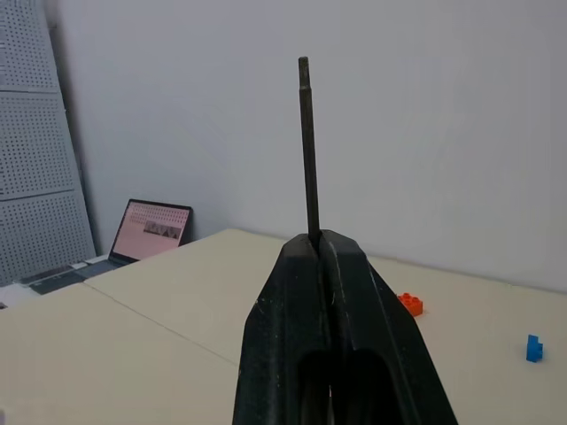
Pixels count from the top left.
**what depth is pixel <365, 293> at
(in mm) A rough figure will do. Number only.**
68

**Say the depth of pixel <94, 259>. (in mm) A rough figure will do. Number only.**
1243

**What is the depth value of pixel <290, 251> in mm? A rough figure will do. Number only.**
81

